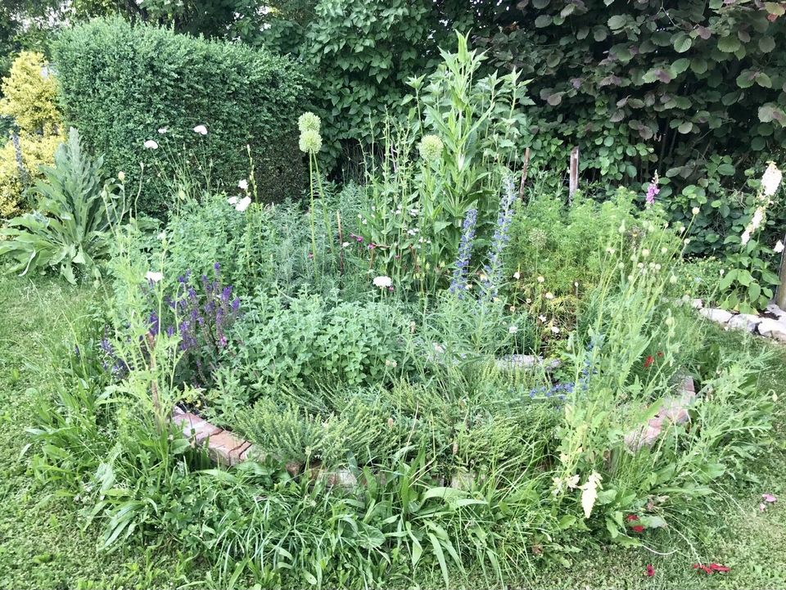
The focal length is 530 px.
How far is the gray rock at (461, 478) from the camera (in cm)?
222.9
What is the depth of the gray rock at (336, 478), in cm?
222.3
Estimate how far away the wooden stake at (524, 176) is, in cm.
394.9
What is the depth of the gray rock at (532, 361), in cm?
278.5
